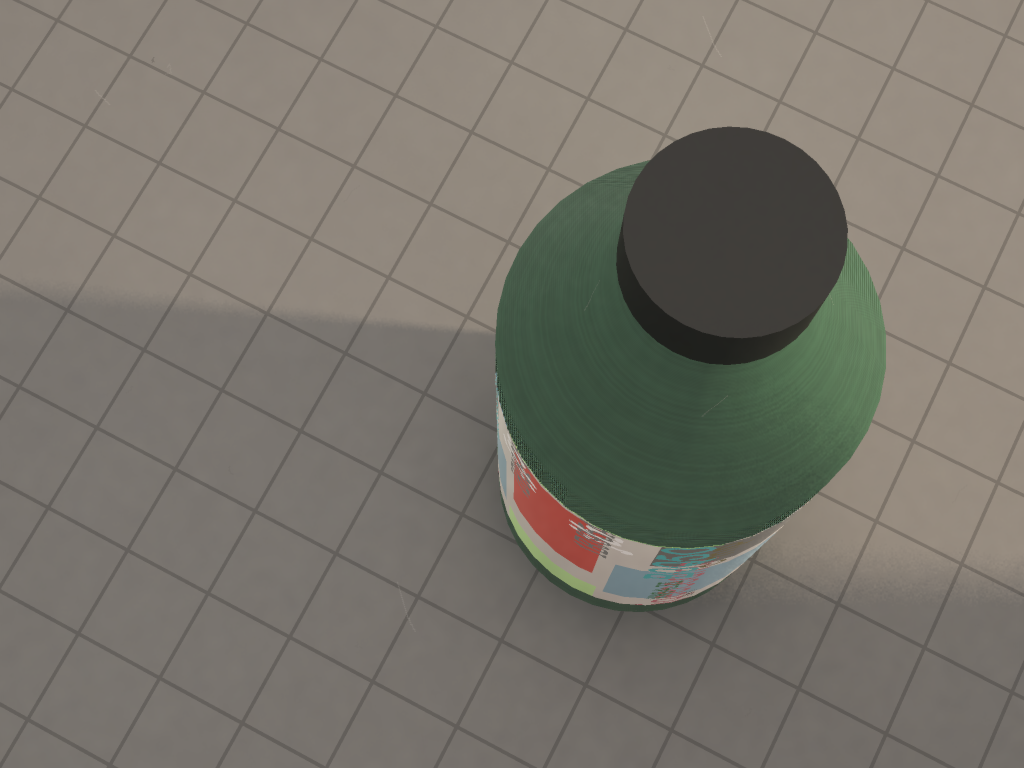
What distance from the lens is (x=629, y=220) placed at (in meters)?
0.201

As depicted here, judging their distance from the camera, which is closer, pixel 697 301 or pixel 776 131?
pixel 697 301

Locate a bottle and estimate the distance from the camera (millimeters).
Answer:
[681, 367], 216 millimeters

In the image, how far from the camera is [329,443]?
362 millimetres

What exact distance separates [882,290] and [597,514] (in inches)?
6.07

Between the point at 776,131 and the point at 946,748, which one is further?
the point at 776,131

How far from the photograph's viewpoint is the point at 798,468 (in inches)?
9.29

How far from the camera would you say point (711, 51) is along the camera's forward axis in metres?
0.389

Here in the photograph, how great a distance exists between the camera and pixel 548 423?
0.784 ft

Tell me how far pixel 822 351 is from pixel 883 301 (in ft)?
0.508

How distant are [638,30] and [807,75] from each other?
45 mm

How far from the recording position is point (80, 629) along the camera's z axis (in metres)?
0.351

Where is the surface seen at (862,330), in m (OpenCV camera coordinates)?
(0.056, -0.008, 0.238)

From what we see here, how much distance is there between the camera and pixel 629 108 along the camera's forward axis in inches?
15.16

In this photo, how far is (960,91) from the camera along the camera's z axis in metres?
0.387

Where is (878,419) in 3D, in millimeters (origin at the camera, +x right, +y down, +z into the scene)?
(89, 9, 364)

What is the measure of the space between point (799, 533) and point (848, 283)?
0.133 metres

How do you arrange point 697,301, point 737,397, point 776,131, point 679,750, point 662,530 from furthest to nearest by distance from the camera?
point 776,131 → point 679,750 → point 662,530 → point 737,397 → point 697,301
